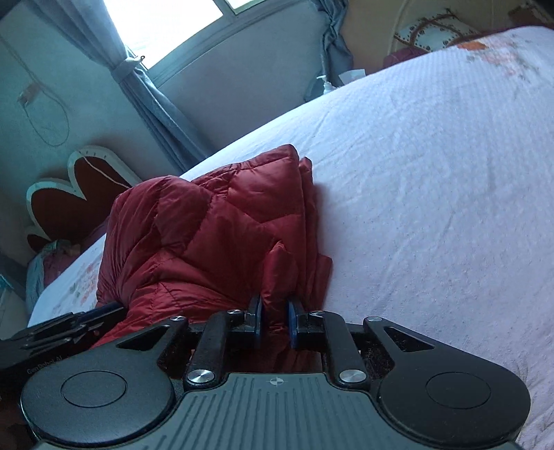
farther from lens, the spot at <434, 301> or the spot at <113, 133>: spot at <113, 133>
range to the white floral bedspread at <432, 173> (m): 0.149
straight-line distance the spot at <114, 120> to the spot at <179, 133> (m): 0.428
